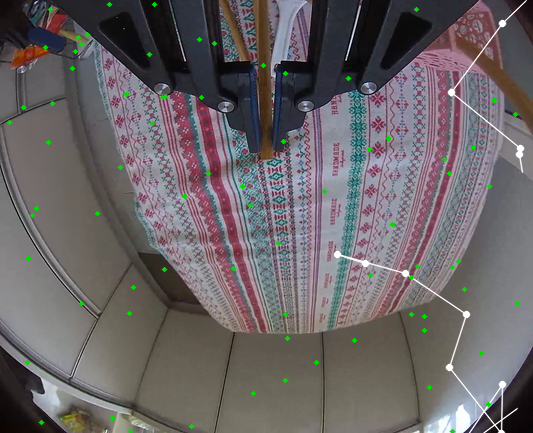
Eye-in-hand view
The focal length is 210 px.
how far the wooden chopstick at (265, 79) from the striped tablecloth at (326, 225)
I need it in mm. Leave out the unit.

201

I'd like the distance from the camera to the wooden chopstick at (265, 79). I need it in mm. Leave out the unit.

116

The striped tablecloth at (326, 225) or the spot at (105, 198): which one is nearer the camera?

striped tablecloth at (326, 225)

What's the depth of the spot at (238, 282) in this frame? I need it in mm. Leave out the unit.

337

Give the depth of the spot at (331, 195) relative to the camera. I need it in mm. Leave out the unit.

239

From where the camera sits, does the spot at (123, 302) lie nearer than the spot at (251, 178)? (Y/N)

N

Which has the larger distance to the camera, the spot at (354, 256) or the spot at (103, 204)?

spot at (103, 204)

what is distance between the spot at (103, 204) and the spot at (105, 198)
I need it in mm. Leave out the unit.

25

